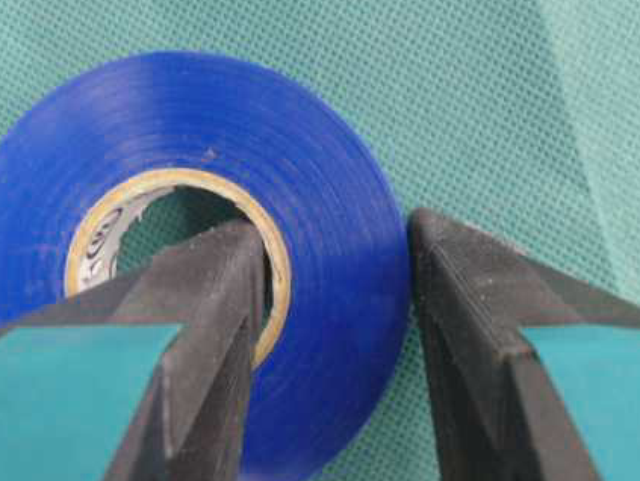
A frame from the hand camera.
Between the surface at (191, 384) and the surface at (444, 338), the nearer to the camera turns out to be the surface at (191, 384).
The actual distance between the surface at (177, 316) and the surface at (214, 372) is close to 8 mm.
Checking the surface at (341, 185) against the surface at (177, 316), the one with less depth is the surface at (177, 316).
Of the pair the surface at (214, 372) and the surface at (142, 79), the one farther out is the surface at (142, 79).
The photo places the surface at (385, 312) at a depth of 146 mm.
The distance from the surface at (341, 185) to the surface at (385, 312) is 20 mm.
